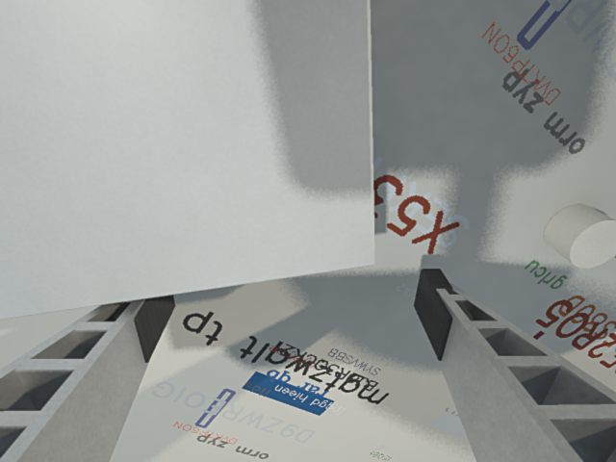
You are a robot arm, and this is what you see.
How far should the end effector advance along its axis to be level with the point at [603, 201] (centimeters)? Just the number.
1.7
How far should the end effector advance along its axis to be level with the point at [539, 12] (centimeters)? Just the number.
1.3
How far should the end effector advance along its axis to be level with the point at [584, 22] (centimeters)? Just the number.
1.4
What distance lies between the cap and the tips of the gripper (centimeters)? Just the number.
9.9
